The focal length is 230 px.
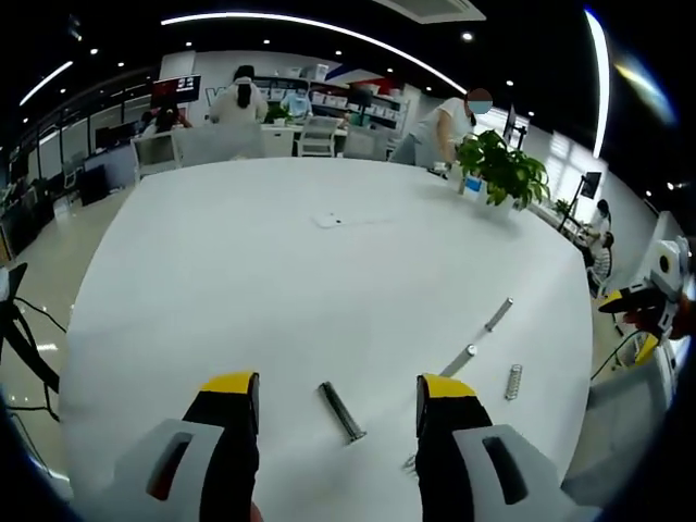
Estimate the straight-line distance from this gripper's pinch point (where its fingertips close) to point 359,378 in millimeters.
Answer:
95

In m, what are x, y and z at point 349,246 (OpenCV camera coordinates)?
(0.012, -0.042, 0.381)

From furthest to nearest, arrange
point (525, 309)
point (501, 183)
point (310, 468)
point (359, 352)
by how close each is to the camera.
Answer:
point (501, 183) > point (525, 309) > point (359, 352) > point (310, 468)

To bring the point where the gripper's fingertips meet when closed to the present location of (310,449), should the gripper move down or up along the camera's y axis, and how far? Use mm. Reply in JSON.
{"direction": "down", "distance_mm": 81}

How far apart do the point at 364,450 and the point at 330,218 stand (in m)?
0.402

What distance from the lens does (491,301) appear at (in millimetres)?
329

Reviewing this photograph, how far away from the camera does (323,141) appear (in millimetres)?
2659

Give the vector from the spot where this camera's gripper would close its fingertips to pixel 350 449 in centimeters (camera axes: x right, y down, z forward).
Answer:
(0.3, 8.5, 2.9)

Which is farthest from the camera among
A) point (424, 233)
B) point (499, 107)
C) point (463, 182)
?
point (499, 107)

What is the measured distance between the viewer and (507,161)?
21.93 inches

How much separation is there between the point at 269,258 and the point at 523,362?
1.316 ft

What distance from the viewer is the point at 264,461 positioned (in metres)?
0.123

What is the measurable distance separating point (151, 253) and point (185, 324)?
0.575ft

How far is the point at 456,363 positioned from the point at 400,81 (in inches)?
286.64

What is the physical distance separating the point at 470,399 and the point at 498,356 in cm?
23.2

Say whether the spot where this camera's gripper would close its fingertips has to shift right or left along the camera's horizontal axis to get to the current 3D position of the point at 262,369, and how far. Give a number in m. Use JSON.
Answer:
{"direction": "left", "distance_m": 0.077}

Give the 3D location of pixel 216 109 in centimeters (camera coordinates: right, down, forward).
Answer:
(-122.1, -157.6, 157.1)

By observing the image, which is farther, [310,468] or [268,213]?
[268,213]

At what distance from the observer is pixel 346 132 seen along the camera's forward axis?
9.155 feet

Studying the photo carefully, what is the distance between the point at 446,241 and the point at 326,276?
308 mm

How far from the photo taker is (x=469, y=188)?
116.6 centimetres

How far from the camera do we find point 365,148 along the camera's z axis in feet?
9.592

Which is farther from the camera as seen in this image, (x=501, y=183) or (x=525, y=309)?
(x=501, y=183)

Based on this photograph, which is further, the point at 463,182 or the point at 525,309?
the point at 463,182

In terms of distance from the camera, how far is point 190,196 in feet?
1.504

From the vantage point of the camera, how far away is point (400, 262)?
1.215 feet

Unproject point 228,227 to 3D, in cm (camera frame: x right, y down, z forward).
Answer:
(-20.2, -7.7, 36.8)
